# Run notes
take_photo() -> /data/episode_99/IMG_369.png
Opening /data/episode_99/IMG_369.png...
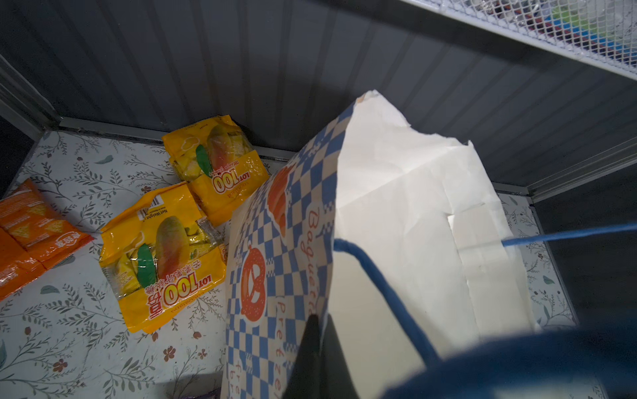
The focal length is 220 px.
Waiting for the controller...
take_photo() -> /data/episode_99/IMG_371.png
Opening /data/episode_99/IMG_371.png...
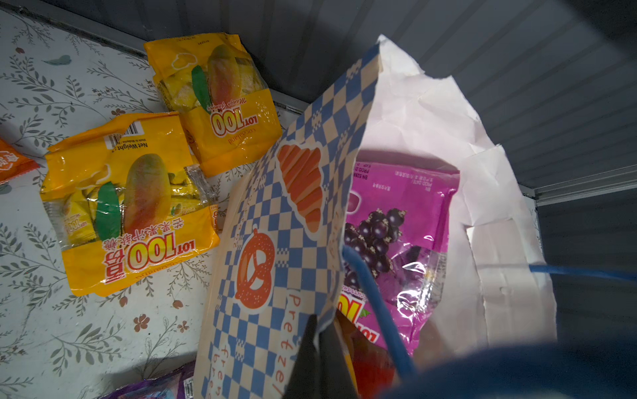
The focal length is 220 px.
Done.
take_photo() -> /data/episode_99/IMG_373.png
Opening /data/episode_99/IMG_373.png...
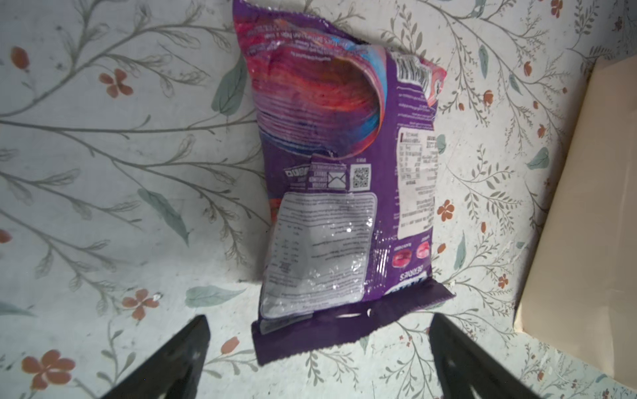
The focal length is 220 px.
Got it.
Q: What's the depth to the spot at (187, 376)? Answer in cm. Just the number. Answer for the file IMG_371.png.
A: 25.2
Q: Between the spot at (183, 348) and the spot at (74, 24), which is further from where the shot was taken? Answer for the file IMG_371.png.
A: spot at (74, 24)
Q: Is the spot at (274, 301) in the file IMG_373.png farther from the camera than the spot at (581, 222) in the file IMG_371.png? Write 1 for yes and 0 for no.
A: 0
